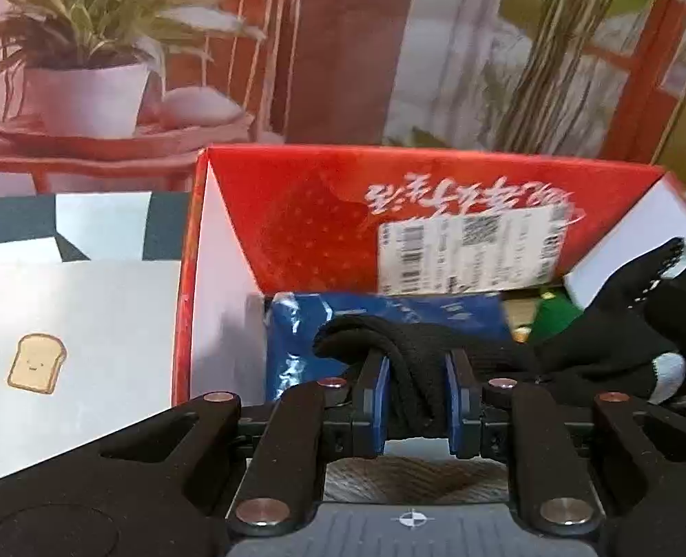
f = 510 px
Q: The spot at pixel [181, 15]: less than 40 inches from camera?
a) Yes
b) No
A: a) Yes
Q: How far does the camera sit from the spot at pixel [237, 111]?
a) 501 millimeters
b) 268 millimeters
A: a) 501 millimeters
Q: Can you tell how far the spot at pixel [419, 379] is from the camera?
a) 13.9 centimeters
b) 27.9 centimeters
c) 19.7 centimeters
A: a) 13.9 centimeters
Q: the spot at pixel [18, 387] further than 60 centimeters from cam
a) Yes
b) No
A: b) No
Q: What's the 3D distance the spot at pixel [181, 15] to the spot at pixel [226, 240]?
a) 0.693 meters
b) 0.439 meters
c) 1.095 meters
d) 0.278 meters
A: d) 0.278 meters
